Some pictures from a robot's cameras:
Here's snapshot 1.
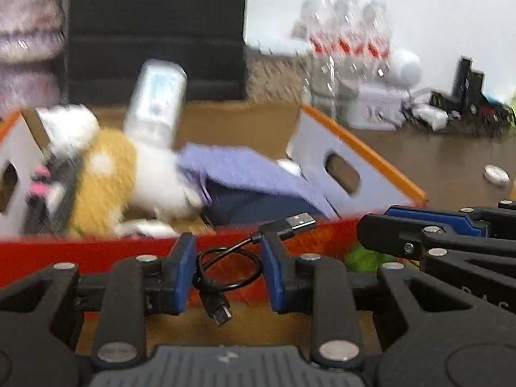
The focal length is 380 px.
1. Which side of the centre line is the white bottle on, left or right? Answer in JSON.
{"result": "left"}
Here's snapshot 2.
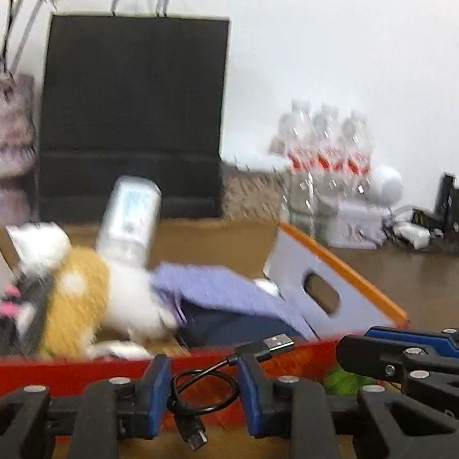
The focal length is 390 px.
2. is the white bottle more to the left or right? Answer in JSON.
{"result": "left"}
